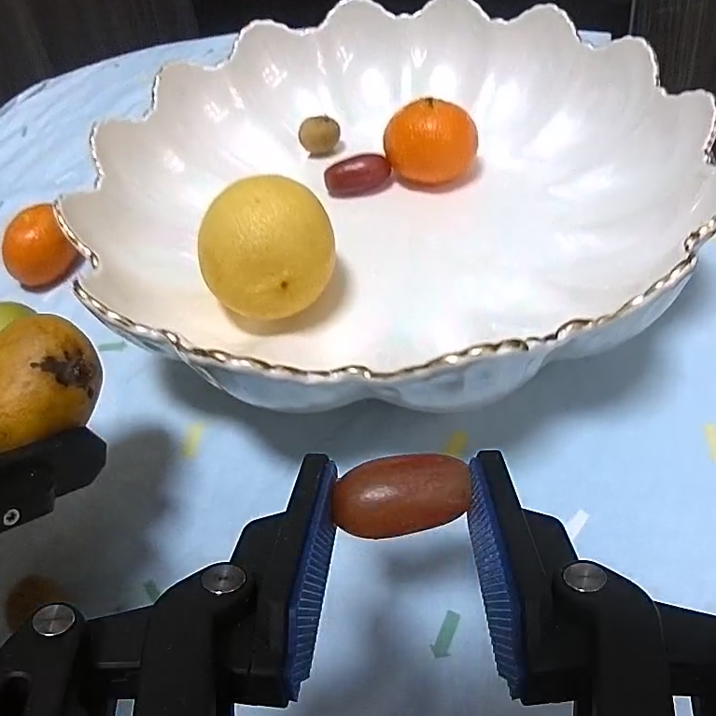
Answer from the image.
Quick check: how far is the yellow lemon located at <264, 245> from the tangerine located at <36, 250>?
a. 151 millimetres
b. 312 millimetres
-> a
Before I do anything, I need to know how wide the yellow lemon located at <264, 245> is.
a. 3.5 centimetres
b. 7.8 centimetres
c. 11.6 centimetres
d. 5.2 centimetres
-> d
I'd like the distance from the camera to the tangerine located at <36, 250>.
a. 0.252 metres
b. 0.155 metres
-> a
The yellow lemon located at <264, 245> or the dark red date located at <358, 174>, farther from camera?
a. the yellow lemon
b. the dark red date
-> b
